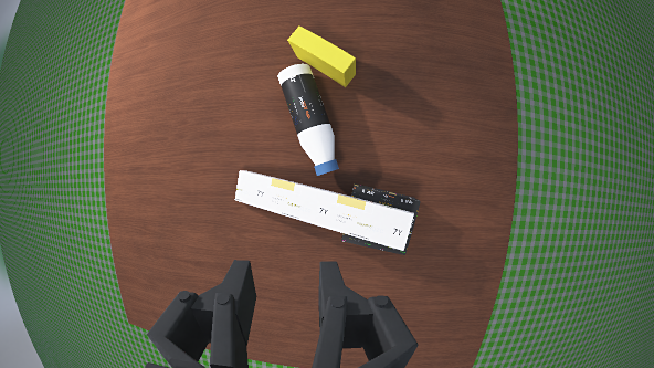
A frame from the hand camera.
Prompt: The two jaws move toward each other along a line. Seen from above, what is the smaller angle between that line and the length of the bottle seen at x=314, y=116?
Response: 71 degrees

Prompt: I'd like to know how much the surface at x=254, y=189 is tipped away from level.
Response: 13 degrees

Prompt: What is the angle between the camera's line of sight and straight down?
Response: 7 degrees

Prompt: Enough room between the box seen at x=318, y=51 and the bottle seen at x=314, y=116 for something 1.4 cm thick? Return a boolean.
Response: false

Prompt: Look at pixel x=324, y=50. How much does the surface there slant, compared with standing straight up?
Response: 90 degrees

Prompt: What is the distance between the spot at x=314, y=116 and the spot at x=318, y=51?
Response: 8.2 cm

